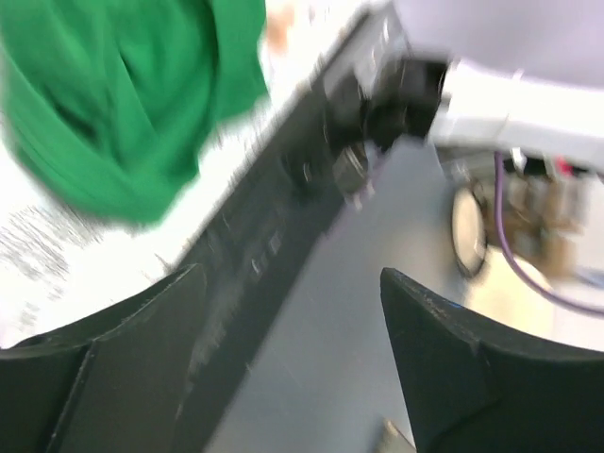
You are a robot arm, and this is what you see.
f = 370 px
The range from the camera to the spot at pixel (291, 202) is 0.42 m.
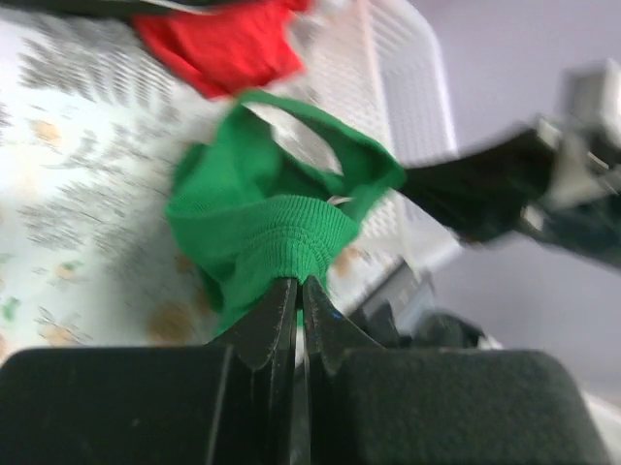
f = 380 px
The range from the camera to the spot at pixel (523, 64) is 0.55 m.
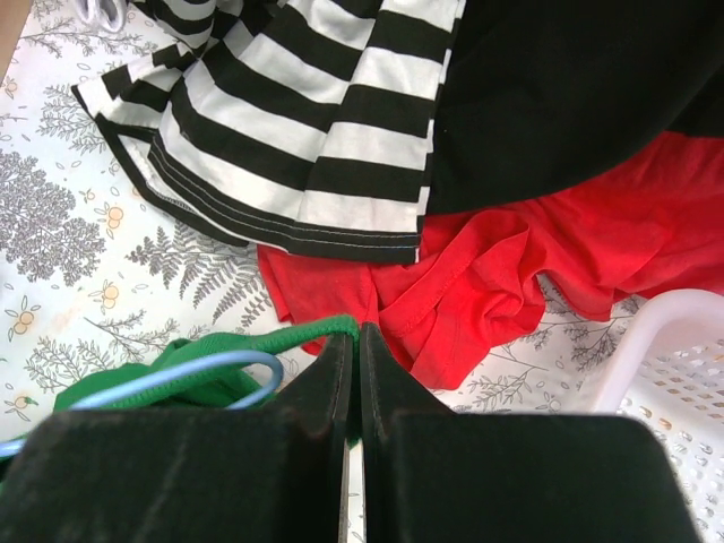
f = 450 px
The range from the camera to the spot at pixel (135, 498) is 0.03 m.
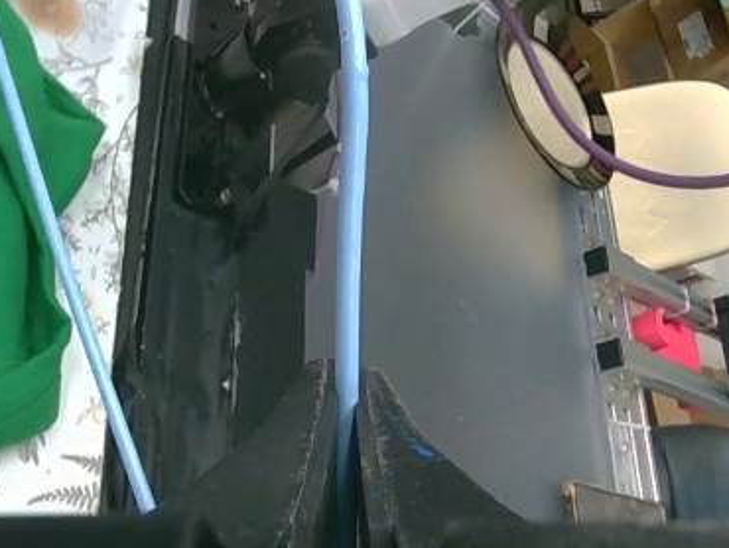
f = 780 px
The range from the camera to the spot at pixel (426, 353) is 0.62 m.
